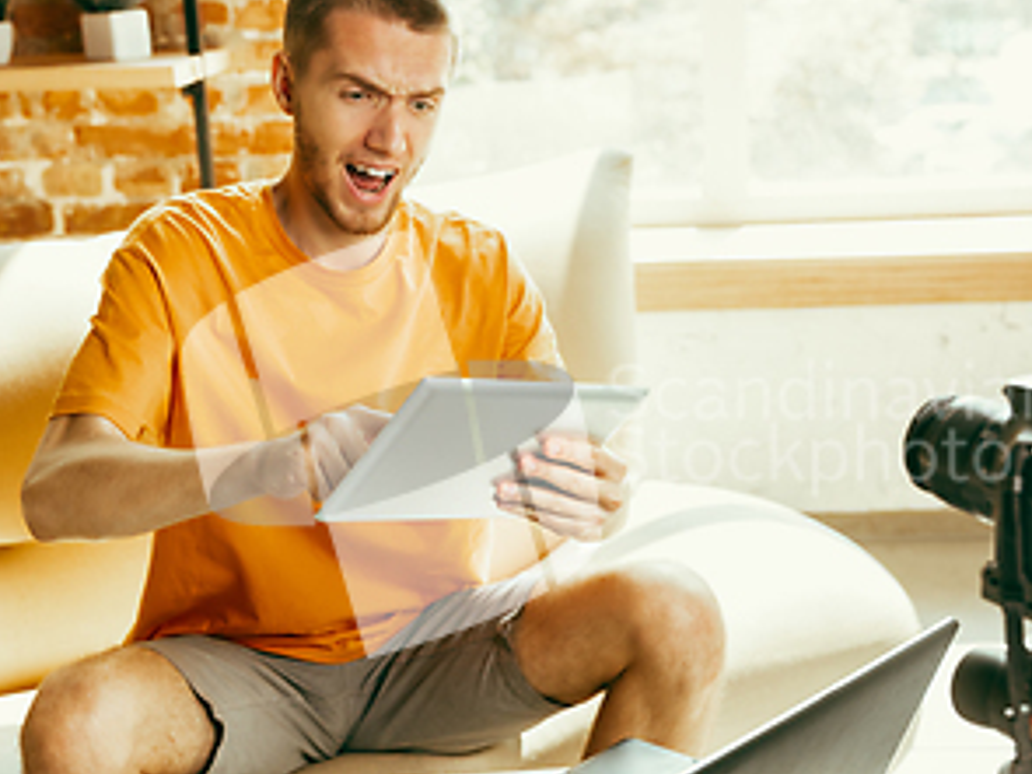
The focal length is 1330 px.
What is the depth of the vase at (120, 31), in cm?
244.7
